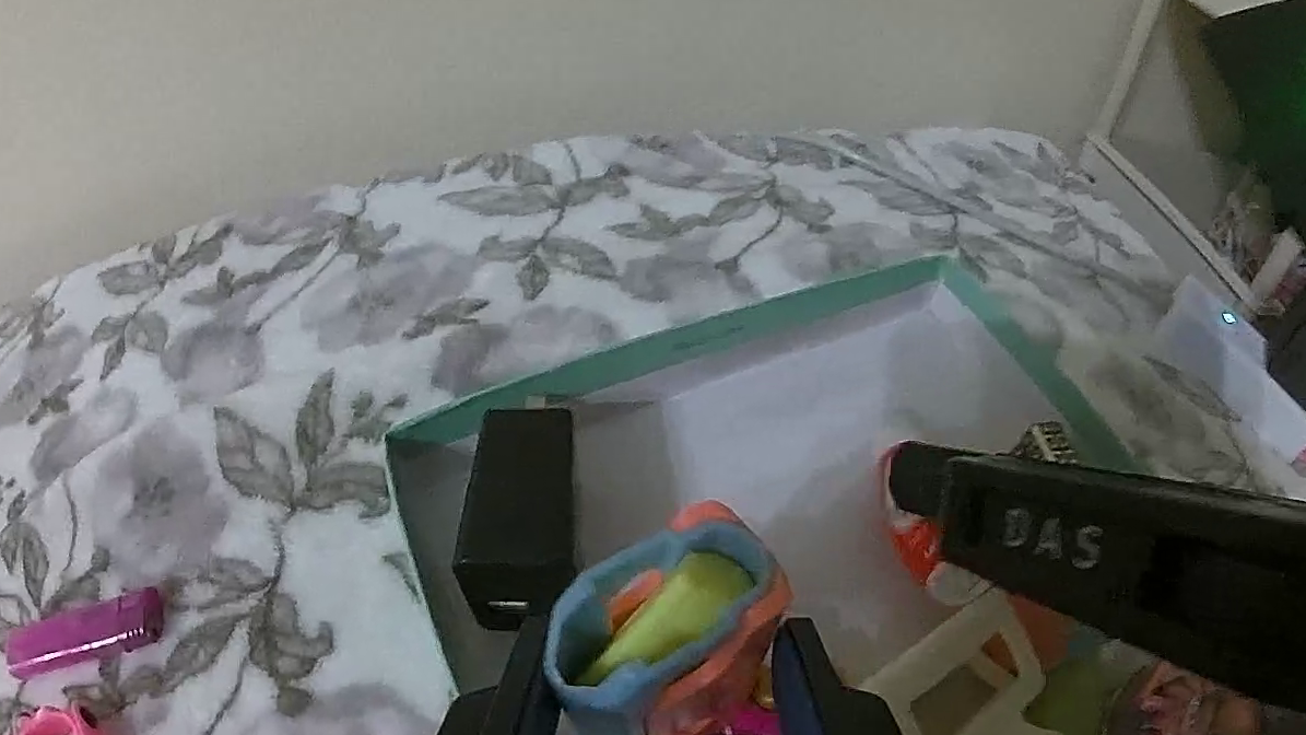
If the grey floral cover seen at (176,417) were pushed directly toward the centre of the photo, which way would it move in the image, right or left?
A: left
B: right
B
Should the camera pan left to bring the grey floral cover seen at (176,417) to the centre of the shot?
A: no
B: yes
B
